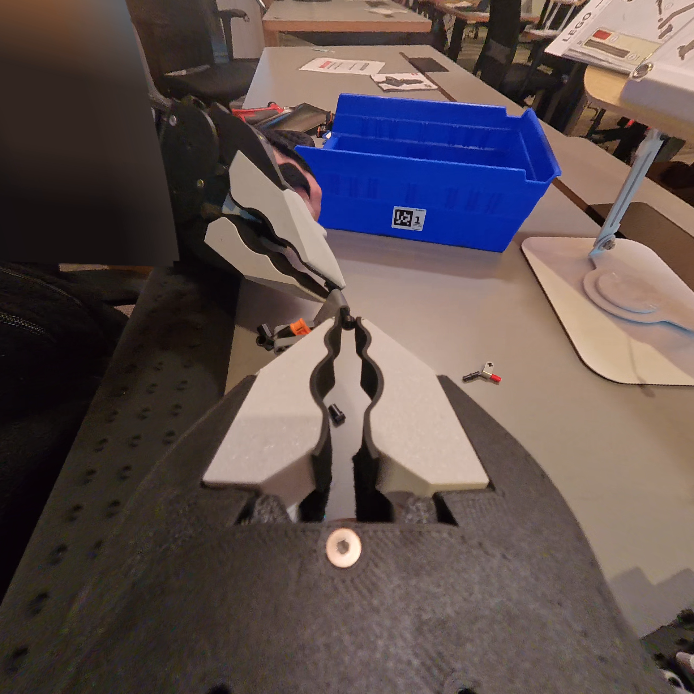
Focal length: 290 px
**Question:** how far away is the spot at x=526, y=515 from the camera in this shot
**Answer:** It's roughly 2.3 inches from the lens.

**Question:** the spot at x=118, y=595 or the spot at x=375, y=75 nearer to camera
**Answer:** That would be the spot at x=118, y=595.

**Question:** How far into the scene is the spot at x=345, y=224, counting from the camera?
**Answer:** It's roughly 15.6 inches from the lens.

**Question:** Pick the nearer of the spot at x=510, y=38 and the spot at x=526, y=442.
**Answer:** Closer: the spot at x=526, y=442

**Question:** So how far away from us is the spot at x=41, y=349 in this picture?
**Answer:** The camera is 8.4 inches from the spot at x=41, y=349.

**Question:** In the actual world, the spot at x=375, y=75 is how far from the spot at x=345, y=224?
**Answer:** About 38.2 inches.

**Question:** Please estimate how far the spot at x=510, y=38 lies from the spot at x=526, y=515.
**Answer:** I'd say 112.9 inches.

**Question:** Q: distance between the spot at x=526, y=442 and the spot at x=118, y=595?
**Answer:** They're about 10.3 inches apart.

